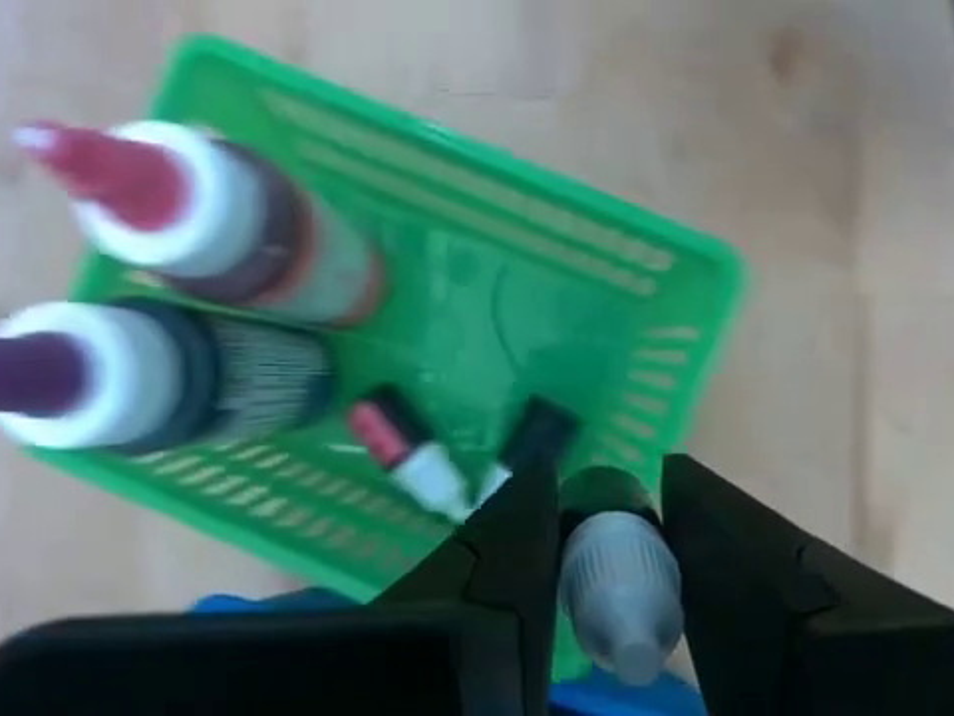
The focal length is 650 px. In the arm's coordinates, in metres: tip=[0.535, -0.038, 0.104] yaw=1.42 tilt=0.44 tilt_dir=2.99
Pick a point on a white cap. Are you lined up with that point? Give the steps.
White cap: at (621, 577)
Where the gripper would land: (609, 477)
Gap right in the picture ~ -0.001 m
Gap up in the picture ~ -0.010 m
Picture right, in the arm's axes = (cos(yaw), sin(yaw)) = (cos(1.42), sin(1.42)) = (0.150, 0.989)
Picture up, in the arm's axes = (-sin(yaw), cos(yaw)) = (-0.989, 0.150)
Move = gap right * picture right + gap up * picture up = -0.001 * (0.150, 0.989) + (-0.010) * (-0.989, 0.150) = (0.010, -0.002) m
Target = tip + move = (0.535, -0.038) + (0.010, -0.002) = (0.545, -0.040) m
Length of the move = sqrt(0.010**2 + (-0.002)**2) = 0.010 m
Lined up (within 0.02 m)? 0.010 < 0.02, so yes
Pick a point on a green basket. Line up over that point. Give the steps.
Green basket: at (565, 297)
Where the gripper would land: (609, 477)
Gap right in the picture ~ -0.005 m
Gap up in the picture ~ 0.049 m
Picture right, in the arm's axes = (cos(yaw), sin(yaw)) = (cos(1.42), sin(1.42)) = (0.150, 0.989)
Picture up, in the arm's axes = (-sin(yaw), cos(yaw)) = (-0.989, 0.150)
Move = gap right * picture right + gap up * picture up = -0.005 * (0.150, 0.989) + 0.049 * (-0.989, 0.150) = (-0.049, 0.002) m
Target = tip + move = (0.535, -0.038) + (-0.049, 0.002) = (0.486, -0.036) m
Length of the move = sqrt((-0.049)**2 + 0.002**2) = 0.049 m
Already lined up (within 0.02 m)? 0.049 >= 0.02, so no
